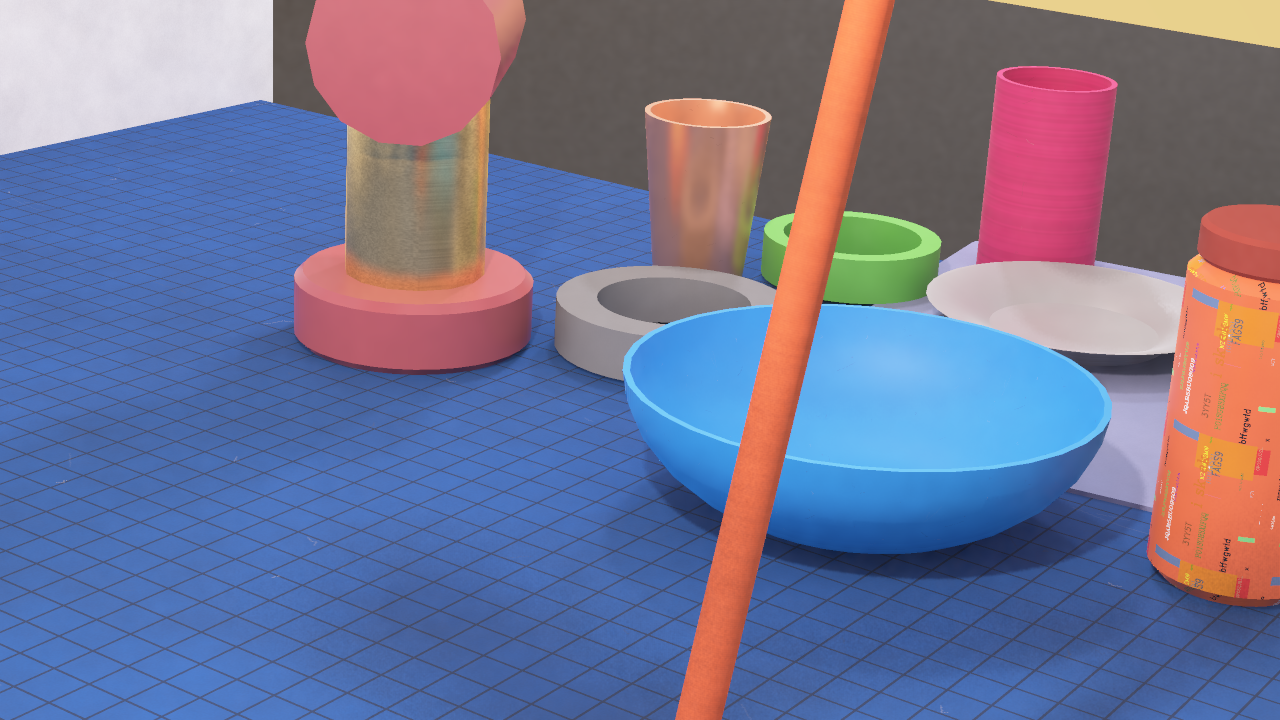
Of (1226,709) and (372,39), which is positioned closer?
(1226,709)

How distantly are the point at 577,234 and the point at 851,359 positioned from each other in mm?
327

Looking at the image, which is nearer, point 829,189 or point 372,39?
point 829,189

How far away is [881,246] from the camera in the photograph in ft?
4.13

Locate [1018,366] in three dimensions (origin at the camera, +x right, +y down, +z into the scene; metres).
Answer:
(0.164, 0.003, 0.968)

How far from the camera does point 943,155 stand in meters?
4.31

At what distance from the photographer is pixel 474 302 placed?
3.442 feet

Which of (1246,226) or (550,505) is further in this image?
(550,505)

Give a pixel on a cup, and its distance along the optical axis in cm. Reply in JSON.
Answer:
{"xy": [703, 180], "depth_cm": 115.6}

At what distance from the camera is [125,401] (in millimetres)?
997

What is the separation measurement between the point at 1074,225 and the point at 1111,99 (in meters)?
0.07

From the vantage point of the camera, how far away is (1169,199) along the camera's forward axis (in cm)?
408.4

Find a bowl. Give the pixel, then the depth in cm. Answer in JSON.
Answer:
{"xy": [875, 418], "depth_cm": 98.7}

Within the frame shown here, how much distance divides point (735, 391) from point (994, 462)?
0.12 metres

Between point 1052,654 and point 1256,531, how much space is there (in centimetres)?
9.8

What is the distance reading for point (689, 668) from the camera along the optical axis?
1.908ft

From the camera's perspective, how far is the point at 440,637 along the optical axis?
79.5cm

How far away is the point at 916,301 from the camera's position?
119.7cm

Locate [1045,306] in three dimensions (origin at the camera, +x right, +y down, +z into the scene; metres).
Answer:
(0.216, -0.028, 1.188)
